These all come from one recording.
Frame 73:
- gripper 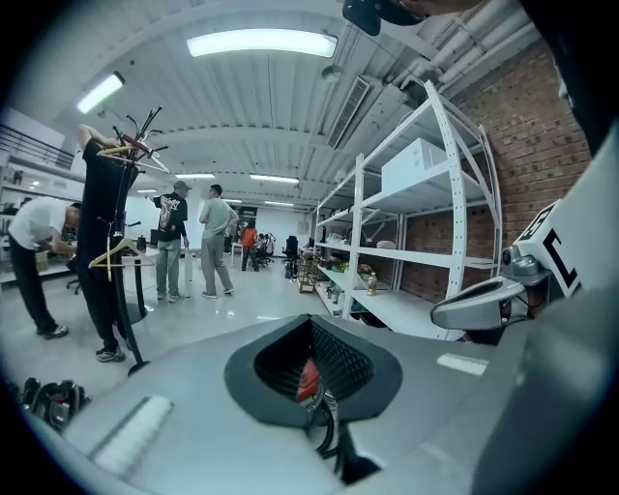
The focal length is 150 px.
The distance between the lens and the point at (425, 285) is 3.8 ft.
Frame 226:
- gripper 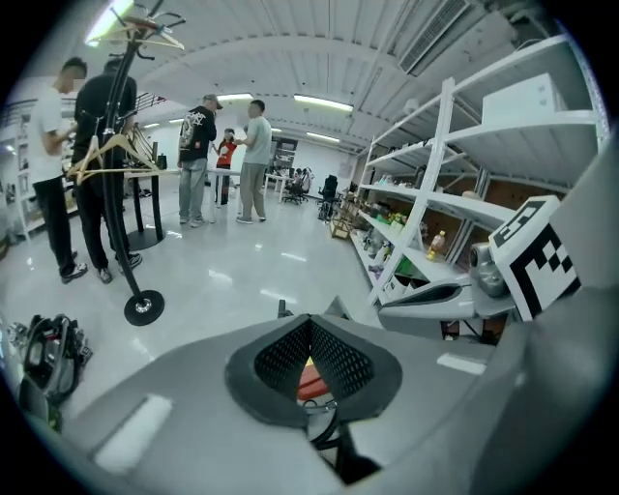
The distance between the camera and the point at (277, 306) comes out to 3.2 ft.
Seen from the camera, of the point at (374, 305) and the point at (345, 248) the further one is the point at (345, 248).
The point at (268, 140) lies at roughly 5.8 ft from the camera.
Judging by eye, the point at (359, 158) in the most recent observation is 18.0 ft from the camera.
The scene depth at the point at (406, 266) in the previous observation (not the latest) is 4.7 ft.
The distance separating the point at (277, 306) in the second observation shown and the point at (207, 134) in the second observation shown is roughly 6.7 ft.
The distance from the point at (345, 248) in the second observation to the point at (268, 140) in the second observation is 6.5 ft.
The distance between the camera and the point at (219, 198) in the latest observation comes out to 8.1 ft.
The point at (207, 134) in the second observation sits 4.3 ft from the camera.
